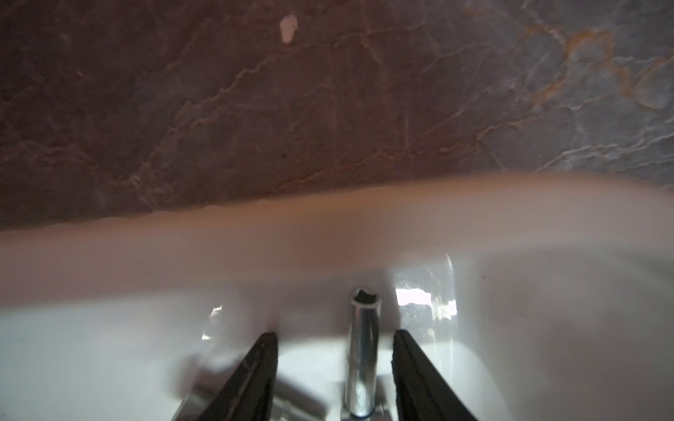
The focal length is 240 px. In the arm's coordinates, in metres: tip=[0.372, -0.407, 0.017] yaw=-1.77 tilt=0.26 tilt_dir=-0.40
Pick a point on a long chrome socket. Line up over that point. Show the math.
Long chrome socket: pixel (362, 350)
Where the gripper would land: (334, 340)
Error right in the picture ≈ 0.011 m
Error up in the picture ≈ -0.001 m
Picture right, in the arm's axes = (cos(yaw), sin(yaw)) = (cos(-1.77), sin(-1.77)) = (-0.198, -0.980)
Picture up, in the arm's axes = (-sin(yaw), cos(yaw)) = (0.980, -0.198)
Move = error right × picture right + error up × picture up = 0.011 × (-0.198, -0.980) + (-0.001) × (0.980, -0.198) = (-0.003, -0.011) m
Goal = tip + move = (0.372, -0.407) + (-0.003, -0.011) = (0.369, -0.418) m
Length of the move = √((-0.003)² + (-0.011)²) = 0.011 m
Lined up already (within 0.02 m)? 0.011 < 0.02, so yes
